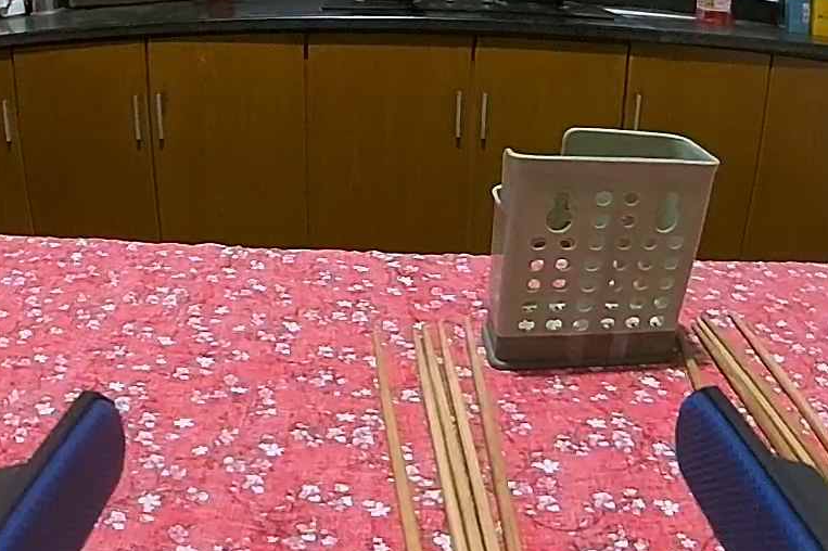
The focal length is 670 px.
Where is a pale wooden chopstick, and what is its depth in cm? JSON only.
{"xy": [788, 384], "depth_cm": 38.3}
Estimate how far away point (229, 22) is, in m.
1.43
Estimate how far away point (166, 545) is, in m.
0.26
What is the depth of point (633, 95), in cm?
152.5
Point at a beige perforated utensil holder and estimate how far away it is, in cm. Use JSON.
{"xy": [596, 232], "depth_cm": 38.4}
